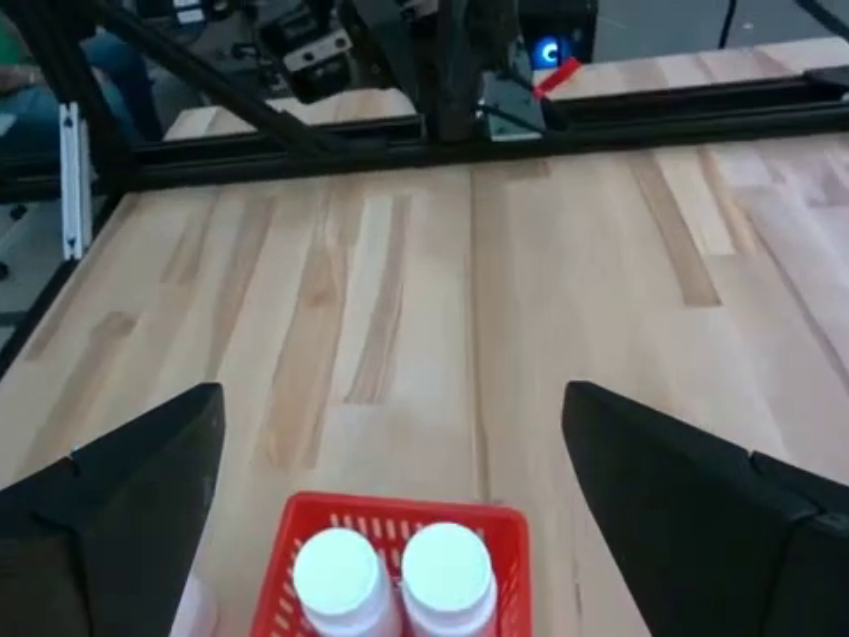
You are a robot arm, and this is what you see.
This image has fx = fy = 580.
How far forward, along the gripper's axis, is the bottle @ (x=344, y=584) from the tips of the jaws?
Still 8.3 centimetres.
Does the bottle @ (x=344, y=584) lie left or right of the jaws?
Left, I think.
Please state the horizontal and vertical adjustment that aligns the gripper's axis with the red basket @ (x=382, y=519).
Move 0.3 centimetres right and 13.1 centimetres down.
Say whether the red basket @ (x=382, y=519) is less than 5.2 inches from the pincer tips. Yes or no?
no
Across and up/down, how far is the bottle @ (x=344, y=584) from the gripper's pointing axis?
Shift 1.5 centimetres left and 12.9 centimetres down.
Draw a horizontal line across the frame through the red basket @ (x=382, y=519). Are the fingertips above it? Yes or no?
Yes.
